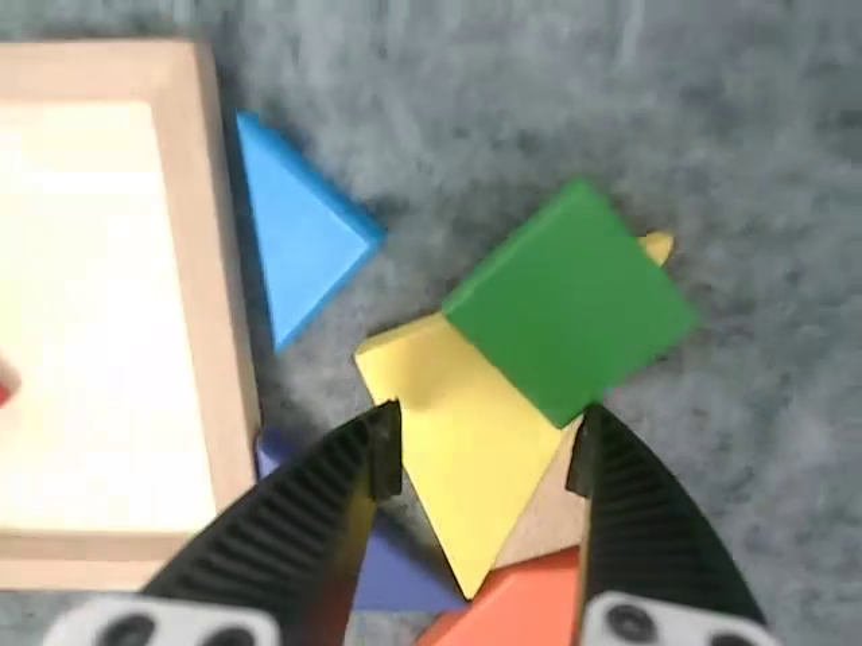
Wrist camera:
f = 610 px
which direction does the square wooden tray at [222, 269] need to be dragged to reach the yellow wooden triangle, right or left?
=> Right
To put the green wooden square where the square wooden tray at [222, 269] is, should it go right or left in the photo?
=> Left
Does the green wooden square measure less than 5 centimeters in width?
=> Yes
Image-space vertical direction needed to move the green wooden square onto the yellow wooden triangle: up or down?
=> Down
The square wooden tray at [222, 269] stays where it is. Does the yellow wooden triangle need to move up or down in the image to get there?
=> Up
